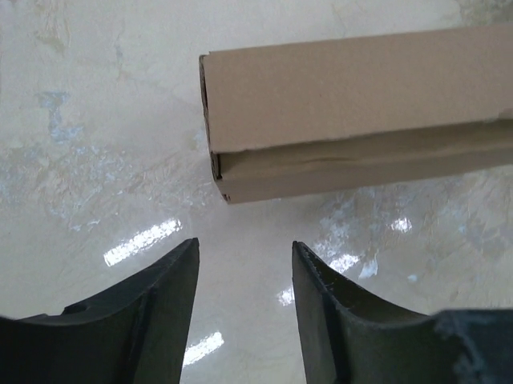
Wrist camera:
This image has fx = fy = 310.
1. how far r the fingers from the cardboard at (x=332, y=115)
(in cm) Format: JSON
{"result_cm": 7.2}
